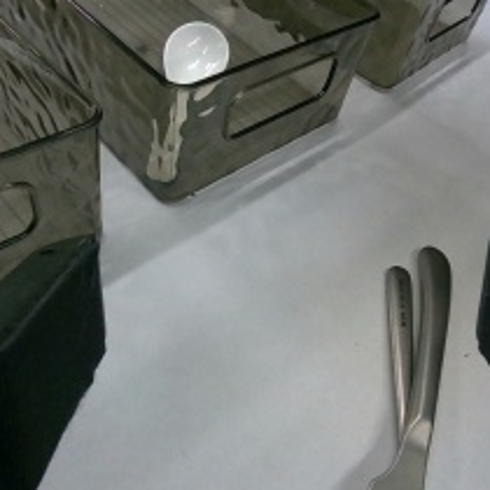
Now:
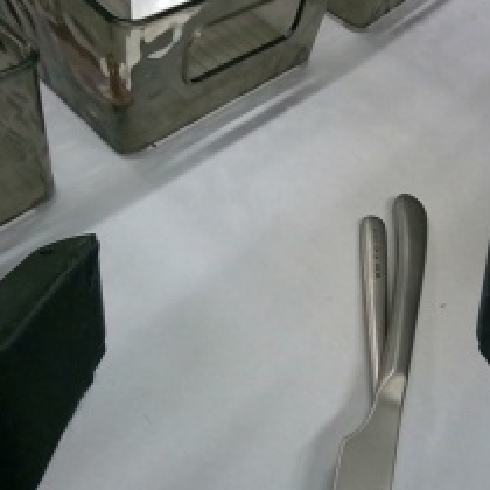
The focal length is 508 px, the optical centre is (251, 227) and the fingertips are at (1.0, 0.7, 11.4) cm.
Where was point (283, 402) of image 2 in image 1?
[312, 443]
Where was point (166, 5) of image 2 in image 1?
[207, 70]
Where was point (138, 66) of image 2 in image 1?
[185, 124]
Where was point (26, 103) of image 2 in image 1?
[85, 157]
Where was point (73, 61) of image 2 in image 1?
[125, 118]
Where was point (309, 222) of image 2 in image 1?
[337, 270]
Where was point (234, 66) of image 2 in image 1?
[269, 124]
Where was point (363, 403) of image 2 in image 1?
[390, 448]
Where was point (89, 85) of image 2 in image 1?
[137, 138]
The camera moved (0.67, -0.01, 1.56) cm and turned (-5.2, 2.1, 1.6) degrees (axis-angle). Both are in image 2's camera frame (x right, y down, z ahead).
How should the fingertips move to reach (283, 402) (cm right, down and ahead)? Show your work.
In image 1: (312, 443)
Lens distortion: small
Corrected for the turn = (312, 443) rotated by (5.2, -2.1, -1.6) degrees = (297, 388)
Shift in x = 297 − 283 = 14 px
Pixels from centre = 297 − 251 = 46 px
Depth = (focal length × move right − pixels from centre × move ahead) / shift = (508 × 0.67 − 46 × 1.56) / 14 = (340.36 − 71.76) / 14 = 268.6 / 14 = 19.2 cm
Right of the camera = (x − centre x) × depth / focal length = (283 − 251) × 19.2 / 508 = 1.2 cm
Down from the camera = (y − centre y) × depth / focal length = (402 − 227) × 19.2 / 508 = 6.6 cm
Offset = (right, down, depth) − fingertips = (1.2, 6.6, 19.2) − (1.0, 0.7, 11.4) = (0.2, 5.9, 7.8) cm
Between the fingers? no
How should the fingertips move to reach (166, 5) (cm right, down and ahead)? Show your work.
In image 1: (207, 70)
Lens distortion: small
Corrected for the turn = (207, 70) rotated by (5.2, -2.1, -1.6) degrees = (181, 19)
Shift in x = 181 − 166 = 15 px
Pixels from centre = 181 − 251 = -70 px
Depth = (focal length × move right − pixels from centre × move ahead) / shift = (508 × 0.67 − (-70) × 1.56) / 15 = (340.36 − (-109.2)) / 15 = 449.56 / 15 = 30.0 cm
Right of the camera = (x − centre x) × depth / focal length = (166 − 251) × 30.0 / 508 = -5.0 cm
Down from the camera = (y − centre y) × depth / focal length = (5 − 227) × 30.0 / 508 = -13.1 cm
Offset = (right, down, depth) − fingertips = (-5.0, -13.1, 30.0) − (1.0, 0.7, 11.4) = (-6.0, -13.8, 18.6) cm
Between the fingers? no
